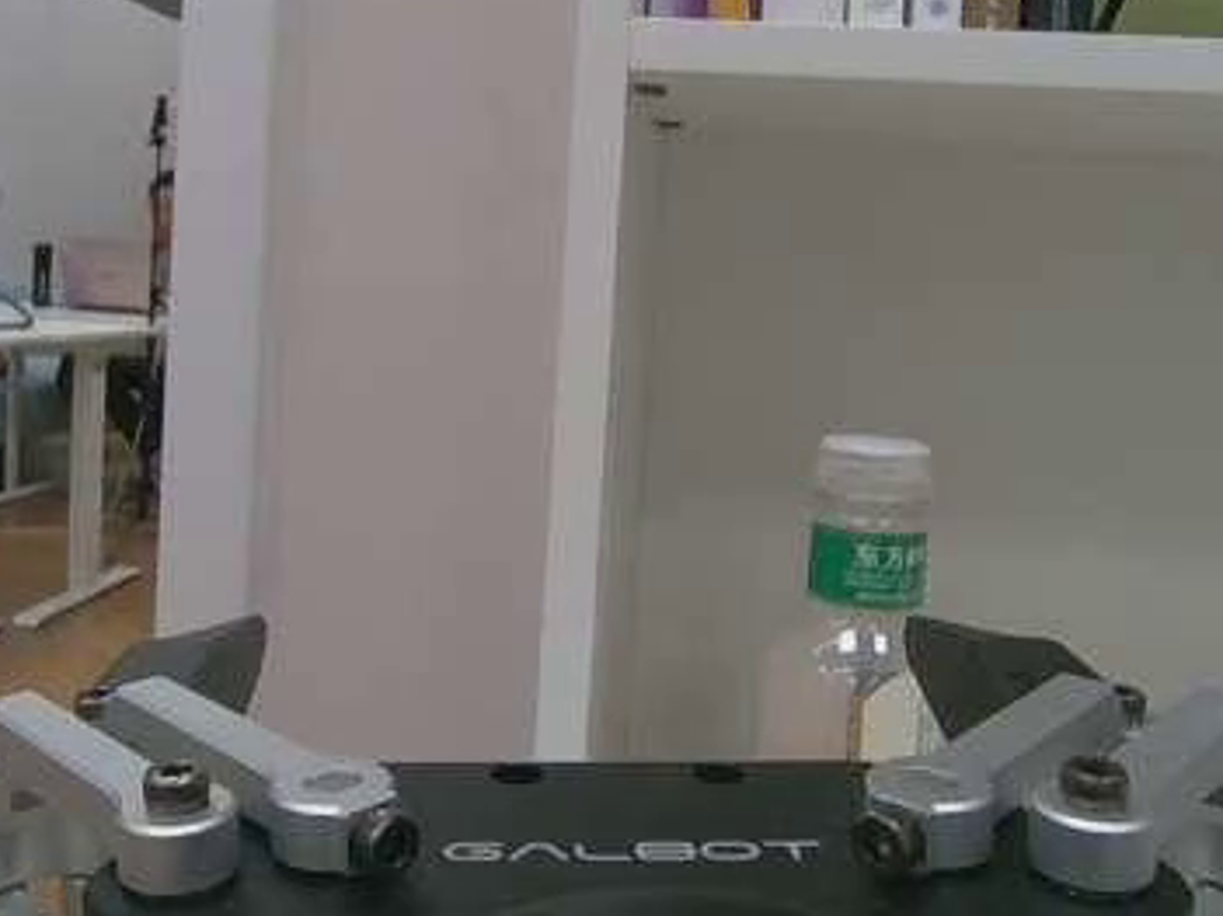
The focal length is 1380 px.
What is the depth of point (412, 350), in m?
0.741
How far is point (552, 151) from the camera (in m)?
0.722
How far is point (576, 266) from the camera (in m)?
0.468
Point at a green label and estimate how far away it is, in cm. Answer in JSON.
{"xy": [855, 569], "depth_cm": 47.8}
